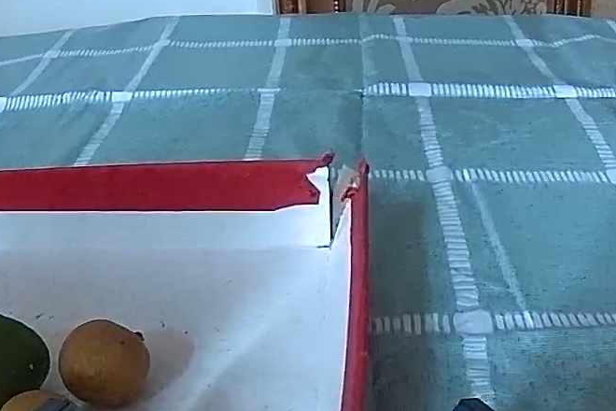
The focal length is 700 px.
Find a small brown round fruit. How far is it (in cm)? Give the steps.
Pixel: (103, 361)
Edges: (62, 344), (144, 383)
Apparent span = √((144 − 62)² + (383 − 344)²) = 91 px
True span ≈ 2.6 cm
Distance from the camera = focal length × true span / apparent span = 700 × 2.6 / 91 = 20.0 cm
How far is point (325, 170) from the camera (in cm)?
24.7
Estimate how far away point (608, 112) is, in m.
0.352
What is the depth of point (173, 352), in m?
0.218
